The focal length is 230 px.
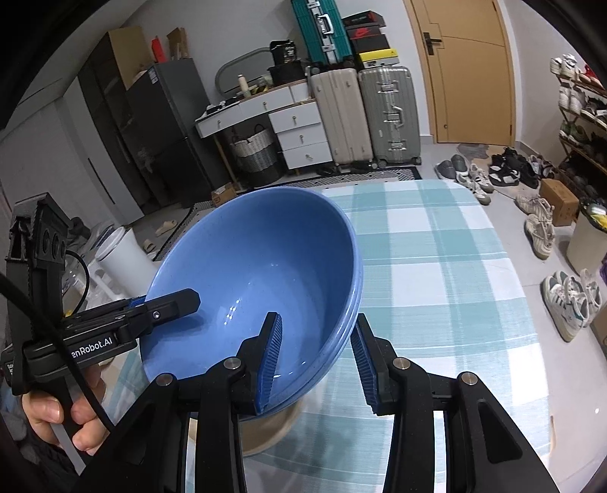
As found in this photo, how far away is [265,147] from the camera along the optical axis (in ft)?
5.325

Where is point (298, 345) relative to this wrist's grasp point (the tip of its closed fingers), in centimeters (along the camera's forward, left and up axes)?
(2.5, 1.3, -2.2)

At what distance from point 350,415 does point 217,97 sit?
240.6 centimetres

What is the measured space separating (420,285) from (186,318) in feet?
0.920

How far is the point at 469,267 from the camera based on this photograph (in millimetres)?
286

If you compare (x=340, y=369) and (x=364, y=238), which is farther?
(x=364, y=238)

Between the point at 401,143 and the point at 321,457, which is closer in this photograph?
the point at 321,457

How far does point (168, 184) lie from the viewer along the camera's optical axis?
1.851 m

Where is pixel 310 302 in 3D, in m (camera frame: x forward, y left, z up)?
(0.168, 0.003, -0.030)

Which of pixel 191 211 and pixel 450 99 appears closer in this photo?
pixel 450 99

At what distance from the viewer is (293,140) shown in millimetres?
1504

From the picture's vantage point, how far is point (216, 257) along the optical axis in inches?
7.68

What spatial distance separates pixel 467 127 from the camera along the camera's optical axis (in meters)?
1.489

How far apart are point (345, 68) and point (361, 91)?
0.189 m

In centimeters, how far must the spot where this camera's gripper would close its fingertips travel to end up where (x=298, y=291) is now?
5.5

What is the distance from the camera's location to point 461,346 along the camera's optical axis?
220 millimetres

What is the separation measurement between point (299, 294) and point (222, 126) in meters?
1.774

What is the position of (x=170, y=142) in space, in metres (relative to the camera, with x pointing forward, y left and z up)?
(1.504, 1.233, 1.021)

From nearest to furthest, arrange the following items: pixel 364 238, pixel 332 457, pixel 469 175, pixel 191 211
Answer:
pixel 332 457
pixel 364 238
pixel 469 175
pixel 191 211

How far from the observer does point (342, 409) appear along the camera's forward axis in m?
0.209

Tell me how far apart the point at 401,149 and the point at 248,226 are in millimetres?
1538

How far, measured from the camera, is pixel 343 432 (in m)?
0.191

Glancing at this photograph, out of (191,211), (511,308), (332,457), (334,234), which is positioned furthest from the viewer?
(191,211)

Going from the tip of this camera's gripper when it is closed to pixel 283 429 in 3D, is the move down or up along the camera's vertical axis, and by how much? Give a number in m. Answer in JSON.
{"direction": "down", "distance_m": 0.126}

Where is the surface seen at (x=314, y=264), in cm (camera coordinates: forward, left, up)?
(17.3, 0.0, -0.2)

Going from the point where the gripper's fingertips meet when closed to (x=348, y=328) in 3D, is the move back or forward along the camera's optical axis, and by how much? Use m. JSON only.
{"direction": "back", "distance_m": 0.033}

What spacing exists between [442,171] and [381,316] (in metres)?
1.365
